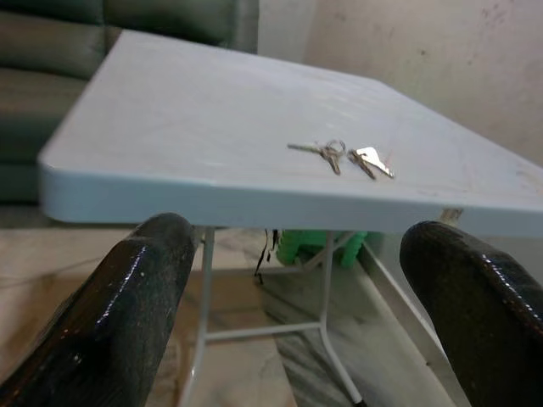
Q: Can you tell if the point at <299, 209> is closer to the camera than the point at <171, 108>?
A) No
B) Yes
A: B
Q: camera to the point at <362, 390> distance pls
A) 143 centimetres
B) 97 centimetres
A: B
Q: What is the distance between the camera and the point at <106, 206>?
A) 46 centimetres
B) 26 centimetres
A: B
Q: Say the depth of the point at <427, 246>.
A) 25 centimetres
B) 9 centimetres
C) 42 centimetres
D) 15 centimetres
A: B
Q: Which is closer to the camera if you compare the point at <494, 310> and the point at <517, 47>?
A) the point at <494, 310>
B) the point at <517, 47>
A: A
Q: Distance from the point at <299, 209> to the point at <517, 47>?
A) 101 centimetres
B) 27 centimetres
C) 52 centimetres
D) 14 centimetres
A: A
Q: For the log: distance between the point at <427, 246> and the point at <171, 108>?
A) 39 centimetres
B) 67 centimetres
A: A
